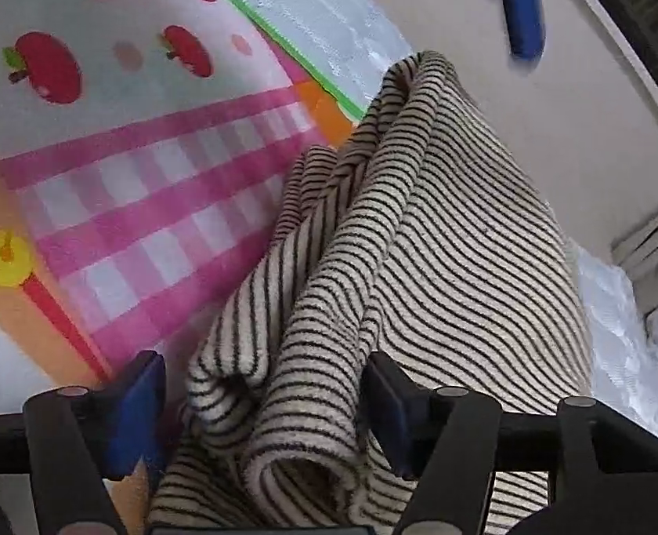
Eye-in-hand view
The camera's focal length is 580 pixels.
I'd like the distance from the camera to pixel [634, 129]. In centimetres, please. about 141.6 cm
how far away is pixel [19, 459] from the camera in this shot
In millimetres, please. about 81 mm
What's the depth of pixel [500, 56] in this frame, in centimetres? about 139.2 cm
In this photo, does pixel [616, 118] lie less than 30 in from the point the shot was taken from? no
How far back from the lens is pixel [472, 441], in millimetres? about 82 mm
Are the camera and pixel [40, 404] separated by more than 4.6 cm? yes
